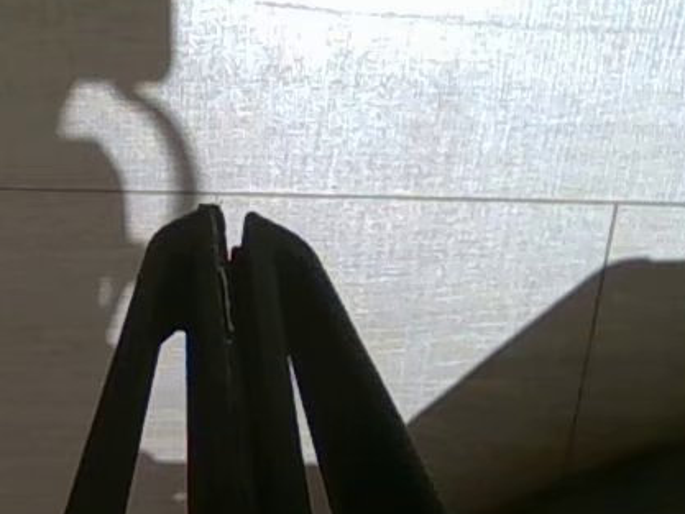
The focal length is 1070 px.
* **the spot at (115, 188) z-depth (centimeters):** 45.6
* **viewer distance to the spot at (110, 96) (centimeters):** 44.3
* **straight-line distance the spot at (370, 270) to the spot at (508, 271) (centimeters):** 6.1
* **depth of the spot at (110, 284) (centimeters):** 47.1
